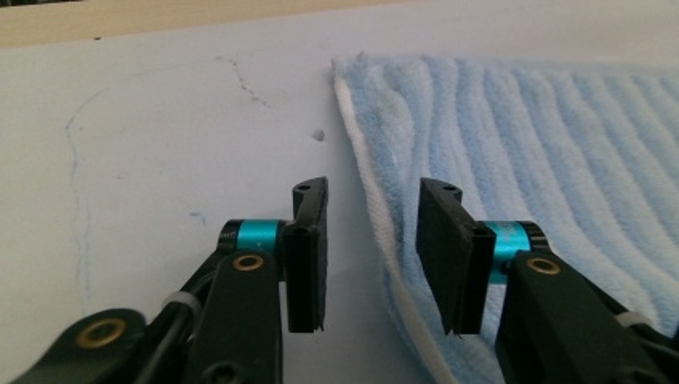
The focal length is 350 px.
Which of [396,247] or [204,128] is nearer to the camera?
[396,247]

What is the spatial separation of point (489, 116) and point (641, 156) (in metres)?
0.075

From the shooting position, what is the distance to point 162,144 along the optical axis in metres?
0.138

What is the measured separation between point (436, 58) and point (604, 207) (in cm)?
10.9

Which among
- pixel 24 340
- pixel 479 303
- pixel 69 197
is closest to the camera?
pixel 479 303

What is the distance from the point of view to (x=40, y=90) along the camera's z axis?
5.80 inches

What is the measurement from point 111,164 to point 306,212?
0.095 meters

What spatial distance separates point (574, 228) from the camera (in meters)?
0.138

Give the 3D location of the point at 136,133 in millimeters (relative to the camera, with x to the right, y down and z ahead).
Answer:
(-82, -24, 140)

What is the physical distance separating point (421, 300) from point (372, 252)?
2.4 centimetres

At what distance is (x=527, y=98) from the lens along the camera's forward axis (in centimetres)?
18.2

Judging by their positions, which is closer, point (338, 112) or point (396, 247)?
point (396, 247)

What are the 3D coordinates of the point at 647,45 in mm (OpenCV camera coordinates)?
(204, -97, 229)

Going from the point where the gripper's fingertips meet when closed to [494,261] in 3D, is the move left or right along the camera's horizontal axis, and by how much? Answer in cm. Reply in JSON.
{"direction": "right", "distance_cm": 2.4}

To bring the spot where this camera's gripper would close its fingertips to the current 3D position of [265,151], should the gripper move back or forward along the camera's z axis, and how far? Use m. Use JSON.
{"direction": "forward", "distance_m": 0.028}

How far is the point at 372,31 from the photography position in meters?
0.201

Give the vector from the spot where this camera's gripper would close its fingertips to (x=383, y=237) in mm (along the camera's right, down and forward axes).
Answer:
(5, 8, 4)

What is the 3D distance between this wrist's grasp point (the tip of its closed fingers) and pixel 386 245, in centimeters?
1.2

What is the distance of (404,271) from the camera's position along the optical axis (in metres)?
0.112

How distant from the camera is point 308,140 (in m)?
0.148

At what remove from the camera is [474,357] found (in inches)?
3.44

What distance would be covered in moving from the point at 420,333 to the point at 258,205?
70mm

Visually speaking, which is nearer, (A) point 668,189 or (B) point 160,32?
(A) point 668,189

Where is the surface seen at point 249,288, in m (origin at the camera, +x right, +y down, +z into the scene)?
(-0.016, 0.017, 0.063)

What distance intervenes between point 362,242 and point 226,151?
66 millimetres

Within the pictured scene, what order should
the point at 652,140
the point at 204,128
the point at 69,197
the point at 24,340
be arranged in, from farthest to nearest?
the point at 652,140
the point at 204,128
the point at 69,197
the point at 24,340

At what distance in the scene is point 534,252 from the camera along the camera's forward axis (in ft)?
0.241
